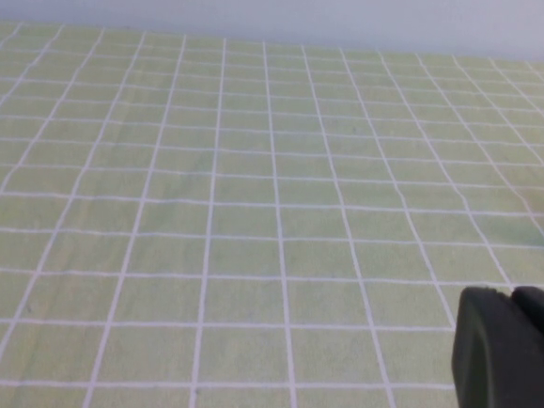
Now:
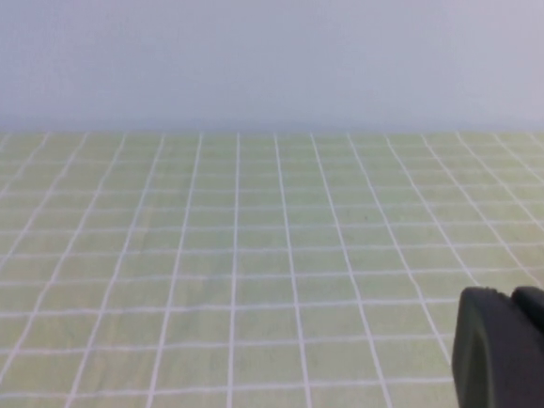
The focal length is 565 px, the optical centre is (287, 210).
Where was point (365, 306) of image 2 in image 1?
[348, 210]
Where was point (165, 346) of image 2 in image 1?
[139, 233]
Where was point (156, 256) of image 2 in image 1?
[132, 148]
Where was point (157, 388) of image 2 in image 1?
[128, 272]
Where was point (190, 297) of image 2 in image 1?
[166, 190]
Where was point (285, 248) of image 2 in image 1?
[268, 151]
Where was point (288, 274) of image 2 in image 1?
[271, 176]
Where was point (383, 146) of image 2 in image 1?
[376, 62]
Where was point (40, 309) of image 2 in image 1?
[6, 190]
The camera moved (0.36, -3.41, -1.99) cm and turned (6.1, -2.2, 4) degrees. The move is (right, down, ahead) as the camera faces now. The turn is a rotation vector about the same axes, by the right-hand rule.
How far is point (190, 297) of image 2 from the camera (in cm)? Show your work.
Match in image 1: (166, 190)
Lens distortion: small
With the camera's turn undone = (166, 190) rotated by (-6.1, 2.2, -4) degrees = (189, 258)
Disparity in y = 258 - 297 = -39 px
Pixels from centre = 258 - 210 = 48 px
Depth = (focal length * move down - pixels from centre * move ahead) / disparity = (565 * (-3.41) - 48 * (-1.99)) / (-39) = (-1926.65 - (-95.52)) / (-39) = -1831.13 / (-39) = 47.0 cm
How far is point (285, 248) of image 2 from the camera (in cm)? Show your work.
Match in image 1: (268, 151)
Lens distortion: small
With the camera's turn undone = (268, 151) rotated by (-6.1, 2.2, -4) degrees = (288, 212)
Disparity in y = 212 - 248 = -36 px
Pixels from centre = 212 - 210 = 2 px
Depth = (focal length * move down - pixels from centre * move ahead) / disparity = (565 * (-3.41) - 2 * (-1.99)) / (-36) = (-1926.65 - (-3.98)) / (-36) = -1922.67 / (-36) = 53.4 cm
